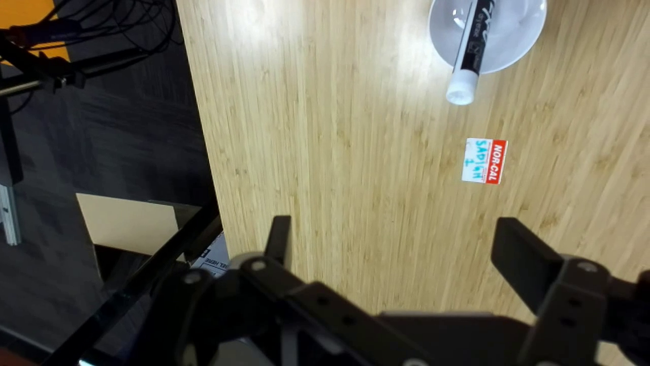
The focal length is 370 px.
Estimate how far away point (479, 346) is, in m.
0.09
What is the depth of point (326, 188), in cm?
47.0
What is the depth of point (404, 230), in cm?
46.2
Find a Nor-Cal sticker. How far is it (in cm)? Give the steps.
Pixel: (484, 159)
Opposite edges: (464, 158), (503, 163)
Span in pixels = √((503 − 464)² + (163 − 158)²) = 39 px
Physical span ≈ 3.8 cm
Distance from the camera = focal length × physical span / span in pixels = 370 × 3.8 / 39 = 36.1 cm
